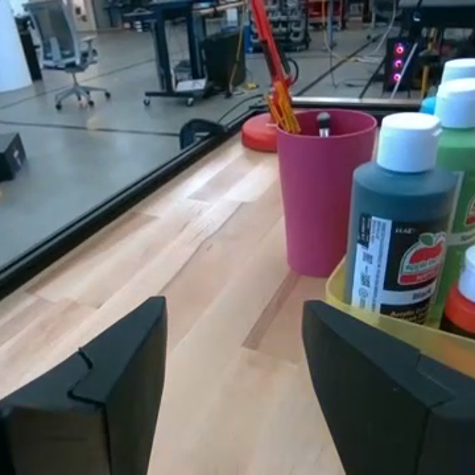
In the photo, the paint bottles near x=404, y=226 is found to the right of the gripper.
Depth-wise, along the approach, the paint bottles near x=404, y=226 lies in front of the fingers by 103 mm.
